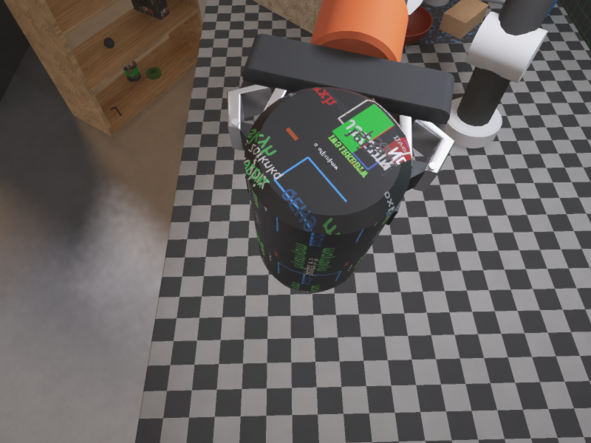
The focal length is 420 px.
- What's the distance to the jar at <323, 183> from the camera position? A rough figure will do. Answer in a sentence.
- The jar at <323, 183> has a depth from the camera of 0.17 m.
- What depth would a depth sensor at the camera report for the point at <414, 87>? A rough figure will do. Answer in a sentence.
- The distance from the camera to the point at <414, 87> comes out to 0.26 m.
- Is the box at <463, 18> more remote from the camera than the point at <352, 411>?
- Yes.
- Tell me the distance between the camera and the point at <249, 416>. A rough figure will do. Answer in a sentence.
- Seen from the camera, the point at <249, 416> lies at a depth of 0.50 m.
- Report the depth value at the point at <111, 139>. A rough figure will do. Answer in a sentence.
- The point at <111, 139> is at a depth of 1.87 m.
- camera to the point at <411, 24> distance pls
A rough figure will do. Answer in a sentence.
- The estimated depth of the point at <411, 24> from the camera is 0.89 m.
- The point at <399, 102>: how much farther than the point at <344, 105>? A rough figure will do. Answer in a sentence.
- The camera's distance to the point at <399, 102> is greater than its distance to the point at <344, 105> by 0.07 m.
